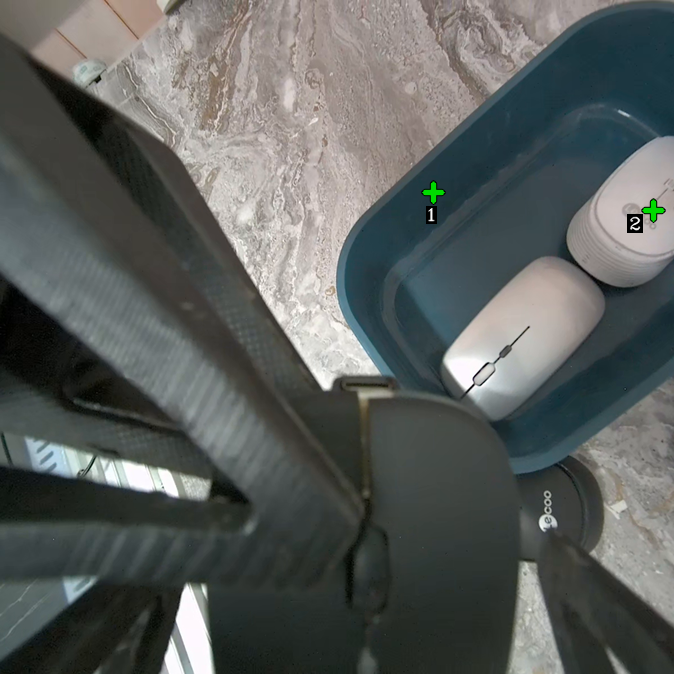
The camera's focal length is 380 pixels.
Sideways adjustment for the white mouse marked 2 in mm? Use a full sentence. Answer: Seen from the wrist camera, the white mouse marked 2 is offset from the fingertips by 167 mm to the right.
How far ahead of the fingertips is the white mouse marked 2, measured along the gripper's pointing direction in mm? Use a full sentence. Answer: Counting only the direction the gripper points, the white mouse marked 2 is ahead of the jaw tips by 164 mm.
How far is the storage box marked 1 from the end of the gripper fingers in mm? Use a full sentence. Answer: The gap from the gripper tips to the storage box marked 1 is around 211 mm.
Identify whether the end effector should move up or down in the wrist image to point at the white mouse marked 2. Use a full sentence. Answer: To aim directly at the white mouse marked 2, the end effector must shift, in its own camera frame, up.
